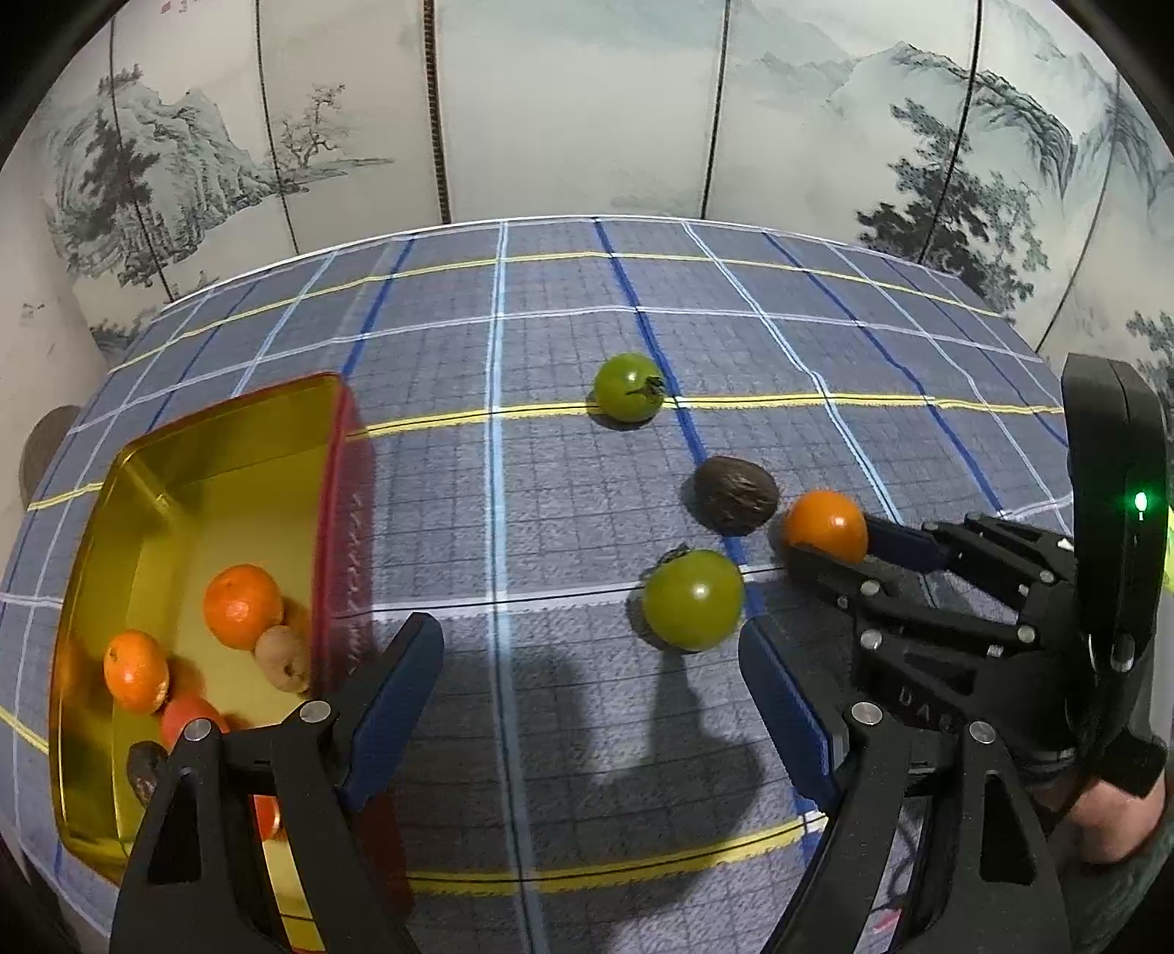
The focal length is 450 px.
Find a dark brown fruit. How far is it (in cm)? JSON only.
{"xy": [736, 494], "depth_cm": 17.6}
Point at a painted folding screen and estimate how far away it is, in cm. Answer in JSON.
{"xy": [588, 111], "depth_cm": 56.7}
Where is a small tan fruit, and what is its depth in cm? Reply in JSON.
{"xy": [283, 657], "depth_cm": 13.2}
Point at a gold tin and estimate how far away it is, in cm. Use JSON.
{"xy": [221, 412], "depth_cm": 18.0}
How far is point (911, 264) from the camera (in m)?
0.496
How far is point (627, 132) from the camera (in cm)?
60.5
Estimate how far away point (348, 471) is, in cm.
17.2
